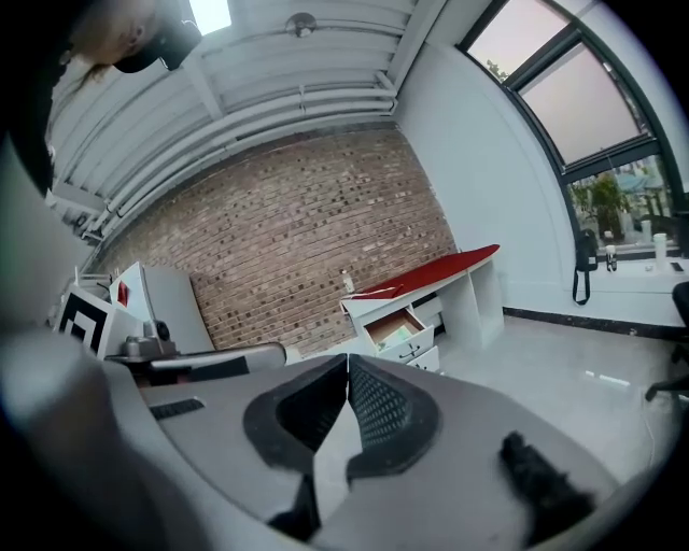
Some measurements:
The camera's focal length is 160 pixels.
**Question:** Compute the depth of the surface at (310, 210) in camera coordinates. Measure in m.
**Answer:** 1.400 metres.

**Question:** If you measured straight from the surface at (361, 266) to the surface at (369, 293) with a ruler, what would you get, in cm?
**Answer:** 34.6 centimetres.

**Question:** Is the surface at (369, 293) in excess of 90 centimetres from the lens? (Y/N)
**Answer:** Y.

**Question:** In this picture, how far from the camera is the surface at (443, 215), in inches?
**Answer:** 63.7 inches.

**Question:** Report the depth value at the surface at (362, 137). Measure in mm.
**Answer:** 1505 millimetres.

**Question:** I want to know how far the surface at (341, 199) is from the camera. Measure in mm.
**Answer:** 1448 millimetres.

